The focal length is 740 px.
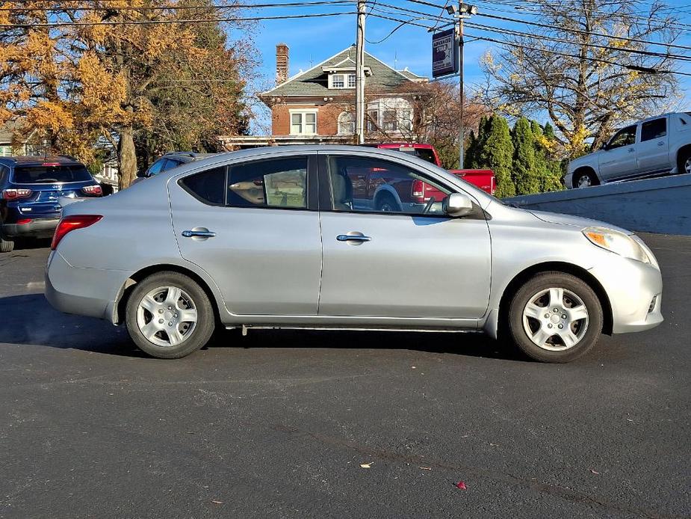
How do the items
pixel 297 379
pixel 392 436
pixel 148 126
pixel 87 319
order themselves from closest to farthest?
pixel 392 436 < pixel 297 379 < pixel 87 319 < pixel 148 126

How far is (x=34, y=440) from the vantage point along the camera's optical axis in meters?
4.25

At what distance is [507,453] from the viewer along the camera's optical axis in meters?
3.99

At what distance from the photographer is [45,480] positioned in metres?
3.70

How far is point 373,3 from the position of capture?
24.6 metres

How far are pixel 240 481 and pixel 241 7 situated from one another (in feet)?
78.3

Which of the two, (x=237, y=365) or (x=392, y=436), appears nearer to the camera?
(x=392, y=436)

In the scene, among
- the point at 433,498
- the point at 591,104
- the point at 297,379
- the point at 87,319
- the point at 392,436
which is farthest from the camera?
the point at 591,104

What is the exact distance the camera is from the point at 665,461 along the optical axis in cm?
387

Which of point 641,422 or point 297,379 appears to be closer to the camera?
point 641,422

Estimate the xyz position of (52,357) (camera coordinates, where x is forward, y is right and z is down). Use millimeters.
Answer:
(6199, -2464, 820)

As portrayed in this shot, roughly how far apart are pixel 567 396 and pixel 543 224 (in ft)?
4.81

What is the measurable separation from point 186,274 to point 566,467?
336 centimetres

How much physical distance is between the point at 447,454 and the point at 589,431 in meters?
0.93

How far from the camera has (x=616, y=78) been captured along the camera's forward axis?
121 feet

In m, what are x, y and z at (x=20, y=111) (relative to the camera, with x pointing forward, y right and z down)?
(27.53, -12.14, -5.51)

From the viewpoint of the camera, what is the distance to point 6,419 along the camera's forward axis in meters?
4.60

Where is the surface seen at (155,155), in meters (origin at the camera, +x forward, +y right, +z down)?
(39.25, -10.15, -5.55)

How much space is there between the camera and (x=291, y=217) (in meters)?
5.84

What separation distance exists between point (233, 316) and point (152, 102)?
30.5 metres

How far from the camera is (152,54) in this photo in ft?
97.3

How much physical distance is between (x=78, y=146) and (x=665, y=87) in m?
28.1

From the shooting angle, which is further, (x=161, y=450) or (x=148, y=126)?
(x=148, y=126)
